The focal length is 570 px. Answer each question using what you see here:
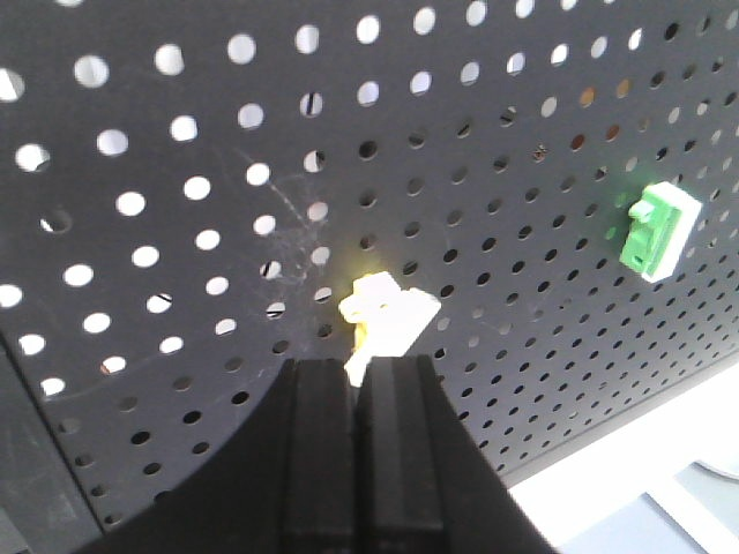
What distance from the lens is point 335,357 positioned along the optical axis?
0.676 ft

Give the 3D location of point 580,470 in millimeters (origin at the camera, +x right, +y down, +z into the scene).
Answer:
(135, 132, 345)

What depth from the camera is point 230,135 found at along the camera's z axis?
0.147m

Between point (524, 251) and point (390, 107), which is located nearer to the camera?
point (390, 107)

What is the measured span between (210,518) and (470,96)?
143mm

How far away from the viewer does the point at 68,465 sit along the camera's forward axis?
0.582 ft

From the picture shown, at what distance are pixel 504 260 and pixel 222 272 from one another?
0.111 m

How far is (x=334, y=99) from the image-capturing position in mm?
155

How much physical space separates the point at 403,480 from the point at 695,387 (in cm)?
38.6

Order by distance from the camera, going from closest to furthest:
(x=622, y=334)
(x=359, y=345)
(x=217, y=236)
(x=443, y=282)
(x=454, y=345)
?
(x=217, y=236)
(x=359, y=345)
(x=443, y=282)
(x=454, y=345)
(x=622, y=334)

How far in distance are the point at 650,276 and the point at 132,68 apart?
0.207 metres

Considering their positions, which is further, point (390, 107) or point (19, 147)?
point (390, 107)

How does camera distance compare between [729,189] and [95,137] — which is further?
[729,189]

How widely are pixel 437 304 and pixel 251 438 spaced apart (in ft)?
0.394

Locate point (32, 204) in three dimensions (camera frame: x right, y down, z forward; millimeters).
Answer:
(-75, -11, 134)

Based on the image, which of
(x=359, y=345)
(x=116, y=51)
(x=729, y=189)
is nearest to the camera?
(x=116, y=51)

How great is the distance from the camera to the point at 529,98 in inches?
7.27

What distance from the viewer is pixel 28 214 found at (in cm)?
13.5

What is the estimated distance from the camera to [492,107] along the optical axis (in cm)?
18.0

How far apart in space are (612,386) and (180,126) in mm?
286

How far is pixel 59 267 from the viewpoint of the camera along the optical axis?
145 mm

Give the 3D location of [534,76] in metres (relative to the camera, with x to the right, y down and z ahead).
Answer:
(0.056, -0.055, 0.181)

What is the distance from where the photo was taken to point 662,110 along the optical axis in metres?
0.218
